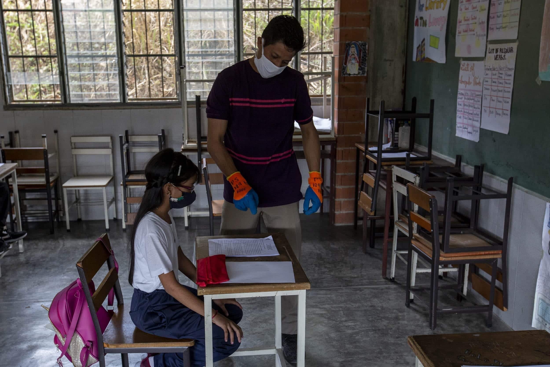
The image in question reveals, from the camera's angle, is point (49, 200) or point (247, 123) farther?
point (49, 200)

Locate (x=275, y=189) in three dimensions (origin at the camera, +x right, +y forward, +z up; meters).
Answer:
(0.00, 2.33, -0.03)

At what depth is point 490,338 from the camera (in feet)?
4.09

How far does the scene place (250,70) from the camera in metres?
2.24

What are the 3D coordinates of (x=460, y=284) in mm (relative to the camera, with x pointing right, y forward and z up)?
(1154, 3143, -629)

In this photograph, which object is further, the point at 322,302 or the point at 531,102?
the point at 322,302

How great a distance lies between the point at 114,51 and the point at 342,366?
367 centimetres

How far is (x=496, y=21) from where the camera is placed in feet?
9.48

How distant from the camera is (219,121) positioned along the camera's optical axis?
88.2 inches

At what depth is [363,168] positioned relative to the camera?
4.12 metres

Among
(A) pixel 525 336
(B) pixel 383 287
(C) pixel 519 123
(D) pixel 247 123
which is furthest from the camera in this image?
(B) pixel 383 287

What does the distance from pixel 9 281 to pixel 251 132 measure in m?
2.33

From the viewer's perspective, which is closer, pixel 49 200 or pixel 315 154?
pixel 315 154

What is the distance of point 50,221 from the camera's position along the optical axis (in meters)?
4.46

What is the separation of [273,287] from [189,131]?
3486mm

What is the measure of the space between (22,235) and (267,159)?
2.62 metres

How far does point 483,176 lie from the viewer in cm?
308

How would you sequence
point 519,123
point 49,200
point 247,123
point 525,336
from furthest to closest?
1. point 49,200
2. point 519,123
3. point 247,123
4. point 525,336

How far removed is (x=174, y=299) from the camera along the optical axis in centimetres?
190

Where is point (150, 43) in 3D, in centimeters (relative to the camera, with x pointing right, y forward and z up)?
(-119, 482, 134)

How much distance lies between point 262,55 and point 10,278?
259 centimetres

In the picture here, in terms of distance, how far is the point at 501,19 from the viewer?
285cm

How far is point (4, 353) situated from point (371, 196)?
9.56ft
